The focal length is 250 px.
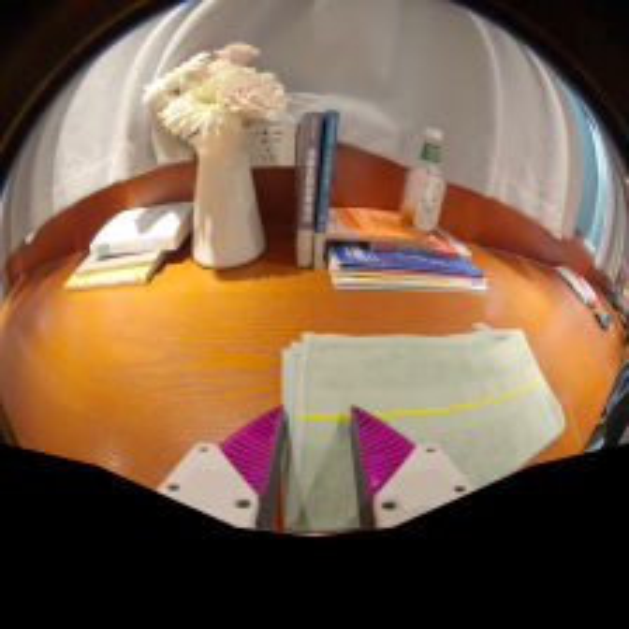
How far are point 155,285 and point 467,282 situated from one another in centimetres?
52.5

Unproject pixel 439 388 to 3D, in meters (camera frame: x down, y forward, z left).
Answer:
(0.078, 0.223, -0.129)

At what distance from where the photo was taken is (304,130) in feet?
0.833

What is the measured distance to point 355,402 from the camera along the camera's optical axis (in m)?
0.212

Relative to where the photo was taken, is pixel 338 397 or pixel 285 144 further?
pixel 285 144

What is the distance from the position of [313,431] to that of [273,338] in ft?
0.381

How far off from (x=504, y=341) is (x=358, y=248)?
27.5cm

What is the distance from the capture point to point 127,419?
0.171 m

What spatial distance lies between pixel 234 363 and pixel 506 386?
1.048ft

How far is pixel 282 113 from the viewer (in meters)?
0.320

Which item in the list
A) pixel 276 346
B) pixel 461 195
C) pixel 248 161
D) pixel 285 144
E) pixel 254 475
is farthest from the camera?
pixel 461 195

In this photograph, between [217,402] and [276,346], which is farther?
[276,346]

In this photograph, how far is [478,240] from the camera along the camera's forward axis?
0.556m

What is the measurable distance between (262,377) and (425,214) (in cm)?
34.7

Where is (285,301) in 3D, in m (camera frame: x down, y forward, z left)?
(-0.016, 0.318, 0.039)

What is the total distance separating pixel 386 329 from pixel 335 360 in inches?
3.27

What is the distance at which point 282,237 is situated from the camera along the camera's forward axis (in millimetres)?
466

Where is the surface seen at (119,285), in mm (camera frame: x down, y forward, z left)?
(-51, 326, 345)

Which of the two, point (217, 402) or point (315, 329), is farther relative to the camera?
point (315, 329)

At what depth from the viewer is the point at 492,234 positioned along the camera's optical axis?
0.543 metres

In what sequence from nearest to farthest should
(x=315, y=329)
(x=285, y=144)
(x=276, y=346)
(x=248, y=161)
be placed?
(x=276, y=346), (x=315, y=329), (x=248, y=161), (x=285, y=144)

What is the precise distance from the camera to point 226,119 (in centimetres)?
18.5

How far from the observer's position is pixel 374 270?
35.3 cm
